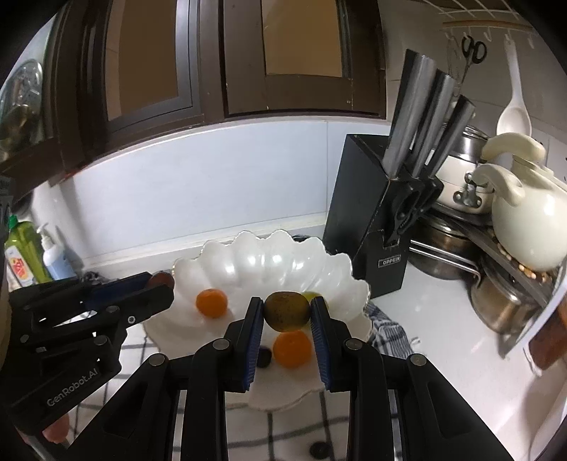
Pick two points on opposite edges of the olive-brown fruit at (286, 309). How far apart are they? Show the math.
Physical size ≈ 2.3 cm
Opposite edges: (286, 291), (286, 332)
Size in pixels = 332 - 291 = 41 px
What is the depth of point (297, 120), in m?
0.34
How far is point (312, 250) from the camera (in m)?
0.34
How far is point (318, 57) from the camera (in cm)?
33.1
